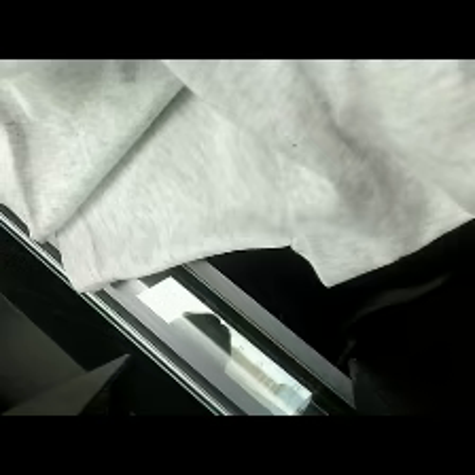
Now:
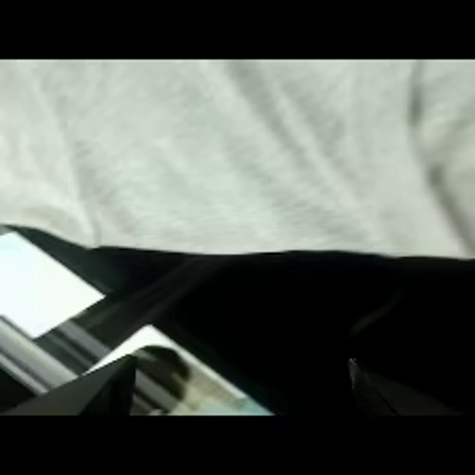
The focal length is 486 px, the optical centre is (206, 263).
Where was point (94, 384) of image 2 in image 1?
on the gripper
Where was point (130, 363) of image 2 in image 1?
on the gripper
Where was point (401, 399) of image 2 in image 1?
on the gripper
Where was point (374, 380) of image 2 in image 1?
on the gripper
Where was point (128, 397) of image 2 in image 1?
on the gripper
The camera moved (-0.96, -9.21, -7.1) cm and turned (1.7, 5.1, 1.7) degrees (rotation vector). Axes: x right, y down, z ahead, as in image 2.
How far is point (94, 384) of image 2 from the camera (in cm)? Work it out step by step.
Match in image 1: it moves with the camera, so can't triangulate
Depth by eye ≈ 13.2 cm
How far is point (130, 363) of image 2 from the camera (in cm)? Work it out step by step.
Match in image 1: it moves with the camera, so can't triangulate
Depth by eye ≈ 15.8 cm
